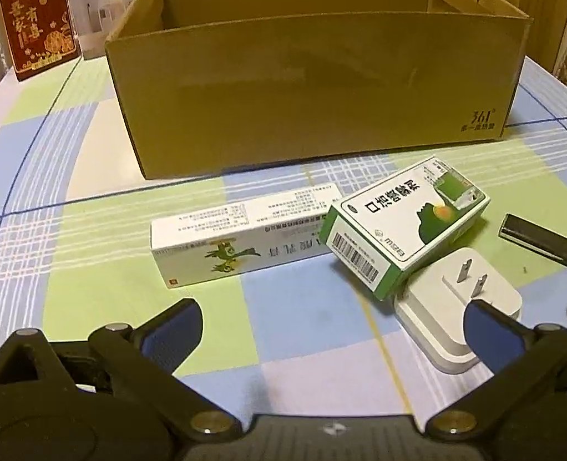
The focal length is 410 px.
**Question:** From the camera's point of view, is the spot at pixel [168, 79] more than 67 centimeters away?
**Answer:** nope

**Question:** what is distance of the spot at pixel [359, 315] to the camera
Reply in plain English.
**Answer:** The depth of the spot at pixel [359, 315] is 24.6 centimeters.

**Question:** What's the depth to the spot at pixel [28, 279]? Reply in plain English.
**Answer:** Along the camera's viewing axis, the spot at pixel [28, 279] is 27.6 centimeters out.

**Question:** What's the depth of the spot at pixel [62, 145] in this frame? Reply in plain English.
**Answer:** The spot at pixel [62, 145] is at a depth of 39.1 centimeters.

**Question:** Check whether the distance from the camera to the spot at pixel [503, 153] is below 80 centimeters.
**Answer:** yep

